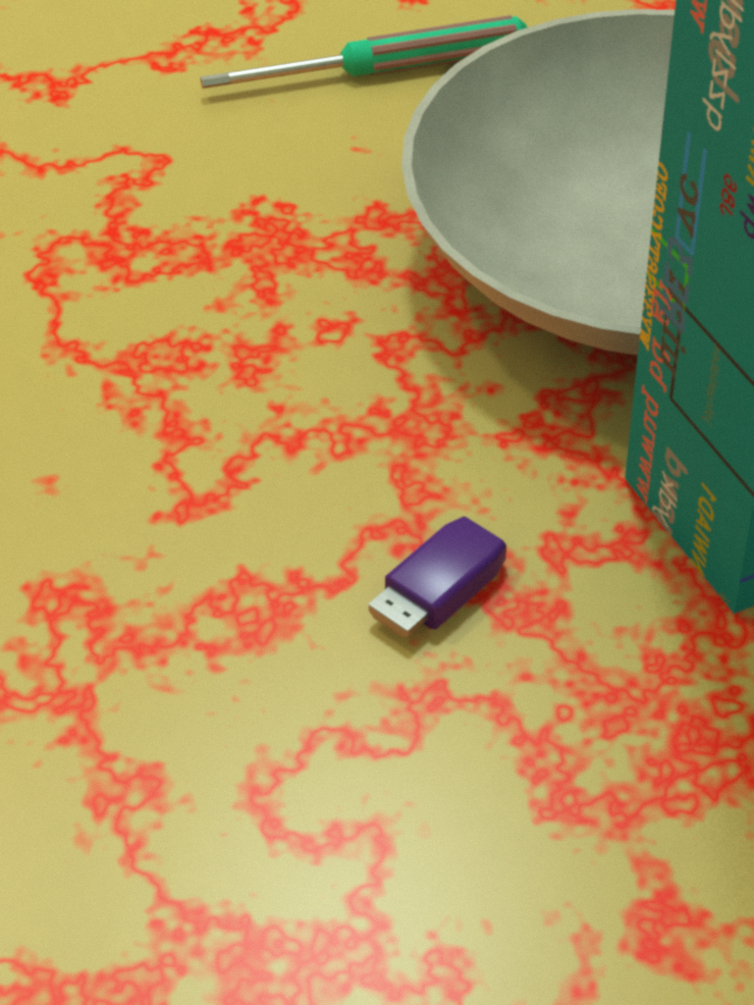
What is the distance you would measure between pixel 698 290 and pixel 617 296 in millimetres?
129

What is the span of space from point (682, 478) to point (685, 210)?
0.276 ft

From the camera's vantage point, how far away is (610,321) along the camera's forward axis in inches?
25.15

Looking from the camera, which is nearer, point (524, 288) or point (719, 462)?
point (719, 462)

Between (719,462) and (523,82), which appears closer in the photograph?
(719,462)

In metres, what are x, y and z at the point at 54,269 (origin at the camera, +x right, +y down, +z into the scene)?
(-0.103, -0.075, 0.666)

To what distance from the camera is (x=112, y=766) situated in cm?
53.2

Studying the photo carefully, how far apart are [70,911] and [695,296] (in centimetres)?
21.6

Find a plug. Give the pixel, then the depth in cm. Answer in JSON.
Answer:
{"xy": [439, 577], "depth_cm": 56.1}

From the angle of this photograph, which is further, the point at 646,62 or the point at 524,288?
the point at 646,62

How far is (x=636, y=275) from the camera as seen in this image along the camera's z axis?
2.144 feet

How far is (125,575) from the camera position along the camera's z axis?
576 millimetres

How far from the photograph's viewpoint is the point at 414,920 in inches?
19.69

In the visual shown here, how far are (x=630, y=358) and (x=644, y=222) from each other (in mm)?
61

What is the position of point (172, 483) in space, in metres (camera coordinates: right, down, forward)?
(-0.059, -0.006, 0.600)

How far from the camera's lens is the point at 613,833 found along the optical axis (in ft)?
1.69

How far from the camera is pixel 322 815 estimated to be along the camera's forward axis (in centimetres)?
52.1

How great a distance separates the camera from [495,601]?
22.38 inches
